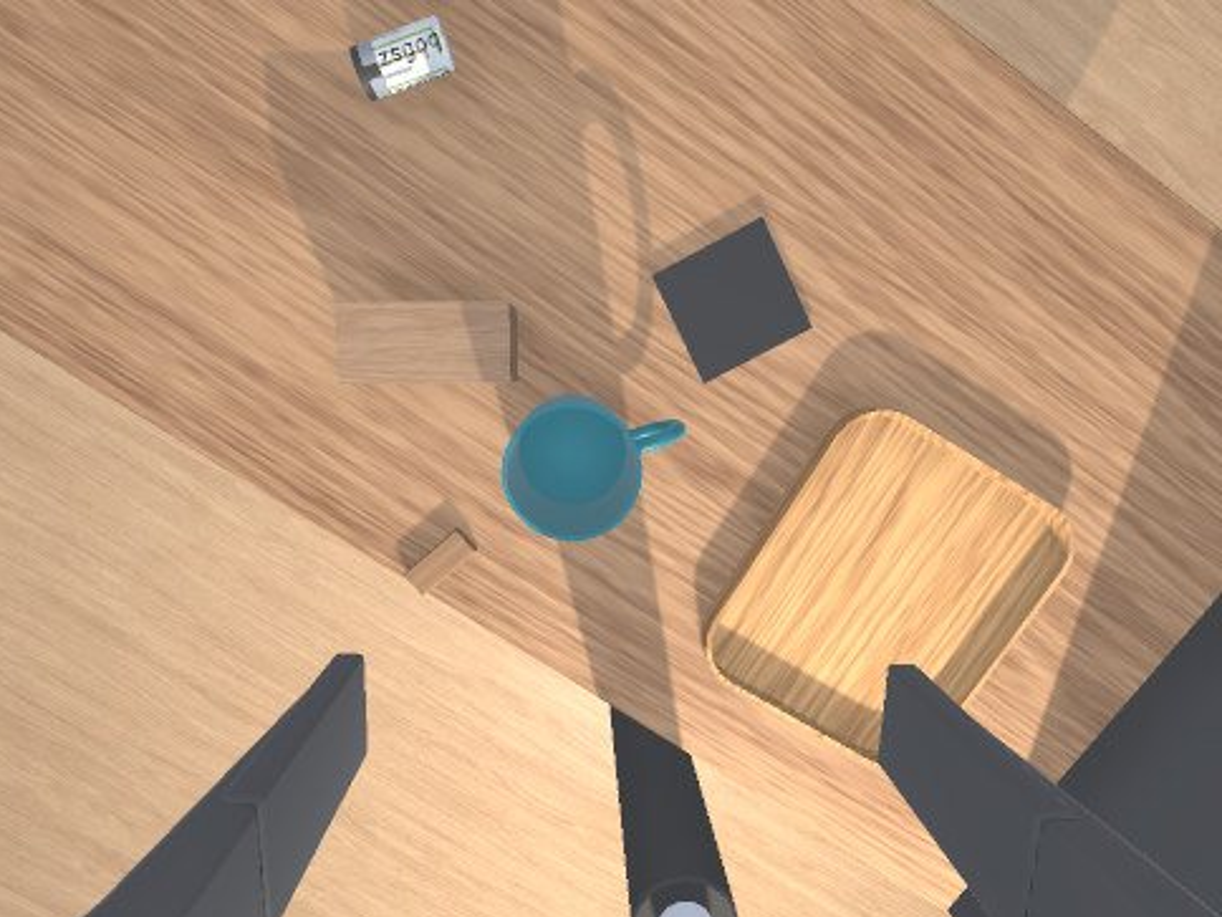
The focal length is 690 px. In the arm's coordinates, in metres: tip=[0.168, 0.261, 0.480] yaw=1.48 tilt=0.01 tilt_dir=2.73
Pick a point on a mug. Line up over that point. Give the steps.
Mug: pixel (579, 466)
Where the gripper would land: (586, 444)
Error right in the image ≈ -0.005 m
Error up in the image ≈ -0.016 m
Image right, in the arm's axes = (cos(yaw), sin(yaw)) = (cos(1.48), sin(1.48)) = (0.091, 0.996)
Image up, in the arm's axes = (-sin(yaw), cos(yaw)) = (-0.996, 0.091)
Move = error right × image right + error up × image up = -0.005 × (0.091, 0.996) + (-0.016) × (-0.996, 0.091) = (0.015, -0.006) m
Goal = tip + move = (0.168, 0.261) + (0.015, -0.006) = (0.183, 0.255) m
Distance to move = √(0.015² + (-0.006)²) = 0.016 m
Lined up before moving (within 0.02 m)? 0.016 < 0.02, so yes
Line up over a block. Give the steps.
Block: pixel (427, 342)
Where the gripper would land: (586, 444)
Error right in the image ≈ -0.106 m
Error up in the image ≈ 0.072 m
Image right, in the arm's axes = (cos(yaw), sin(yaw)) = (cos(1.48), sin(1.48)) = (0.091, 0.996)
Image up, in the arm's axes = (-sin(yaw), cos(yaw)) = (-0.996, 0.091)
Move = error right × image right + error up × image up = -0.106 × (0.091, 0.996) + 0.072 × (-0.996, 0.091) = (-0.081, -0.099) m
Goal = tip + move = (0.168, 0.261) + (-0.081, -0.099) = (0.087, 0.162) m
Distance to move = √((-0.081)² + (-0.099)²) = 0.128 m
Lined up before moving (within 0.02 m)? 0.128 ≥ 0.02, so no
